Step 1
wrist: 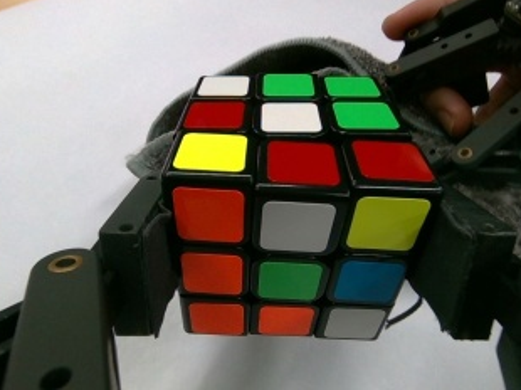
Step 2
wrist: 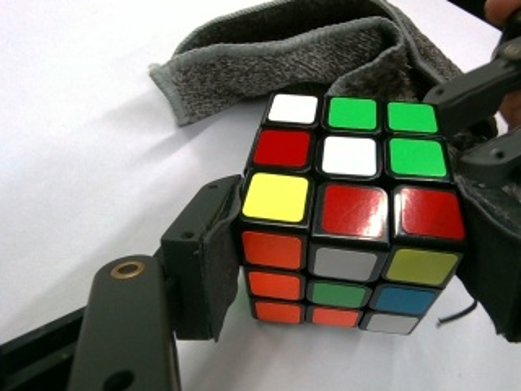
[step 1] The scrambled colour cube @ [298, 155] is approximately 2 inches in width.
